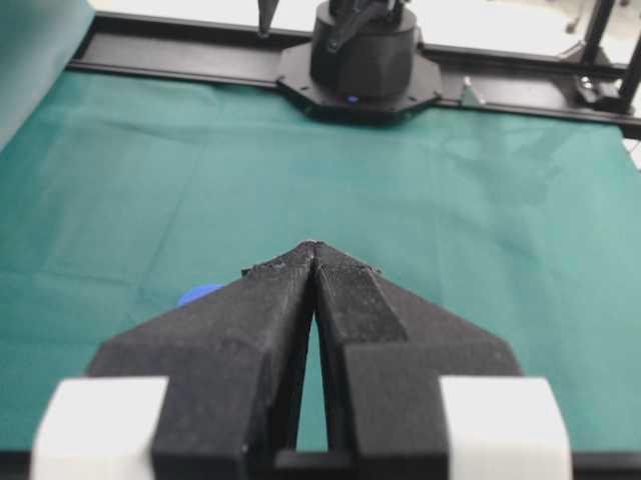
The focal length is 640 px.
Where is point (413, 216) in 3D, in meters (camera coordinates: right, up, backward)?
(0.103, 0.019, -0.631)

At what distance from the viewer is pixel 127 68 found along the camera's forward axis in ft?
2.775

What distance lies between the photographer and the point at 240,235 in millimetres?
587

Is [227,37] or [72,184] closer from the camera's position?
[72,184]

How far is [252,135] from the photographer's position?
0.735m

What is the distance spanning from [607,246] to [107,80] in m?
0.624

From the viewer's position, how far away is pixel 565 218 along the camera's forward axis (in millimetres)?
647

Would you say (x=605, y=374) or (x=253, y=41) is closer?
(x=605, y=374)

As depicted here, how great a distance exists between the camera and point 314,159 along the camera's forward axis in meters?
0.704

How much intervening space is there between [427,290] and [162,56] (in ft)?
1.818

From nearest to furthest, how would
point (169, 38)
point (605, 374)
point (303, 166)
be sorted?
point (605, 374) → point (303, 166) → point (169, 38)

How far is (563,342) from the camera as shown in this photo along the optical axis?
1.665ft

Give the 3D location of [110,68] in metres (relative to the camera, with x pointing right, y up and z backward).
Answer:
(-0.262, 0.222, -0.842)

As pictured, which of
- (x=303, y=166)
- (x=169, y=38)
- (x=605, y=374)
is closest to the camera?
(x=605, y=374)

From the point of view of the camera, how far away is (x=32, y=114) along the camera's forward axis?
73.8 cm

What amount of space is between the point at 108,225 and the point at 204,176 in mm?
119

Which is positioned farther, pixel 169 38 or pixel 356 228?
pixel 169 38

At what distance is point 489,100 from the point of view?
2.812ft

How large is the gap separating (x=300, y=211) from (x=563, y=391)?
28.6 cm

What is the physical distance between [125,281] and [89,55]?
48.2 centimetres

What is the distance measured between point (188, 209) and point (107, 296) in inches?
5.28

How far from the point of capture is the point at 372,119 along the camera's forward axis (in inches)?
30.73

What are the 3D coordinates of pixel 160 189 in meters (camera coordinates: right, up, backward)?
(-0.148, 0.046, -0.636)
